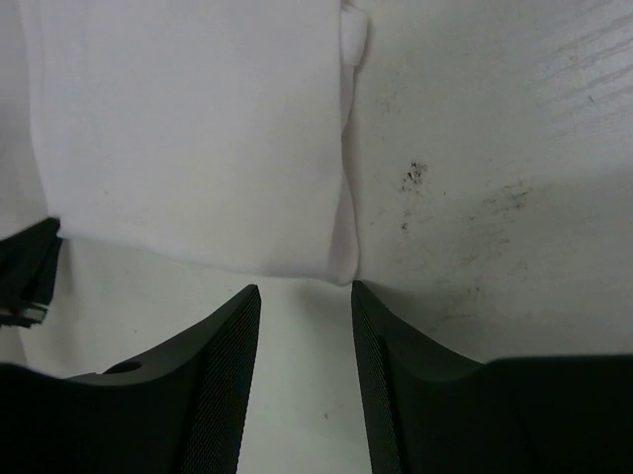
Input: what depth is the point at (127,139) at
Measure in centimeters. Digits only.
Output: 25.0
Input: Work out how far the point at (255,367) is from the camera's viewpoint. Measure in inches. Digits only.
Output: 8.0
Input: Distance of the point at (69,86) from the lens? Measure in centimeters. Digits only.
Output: 29.7
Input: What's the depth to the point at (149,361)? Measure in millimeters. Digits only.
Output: 78
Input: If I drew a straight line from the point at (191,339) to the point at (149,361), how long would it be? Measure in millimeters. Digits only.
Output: 15
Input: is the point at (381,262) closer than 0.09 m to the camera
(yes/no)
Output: no
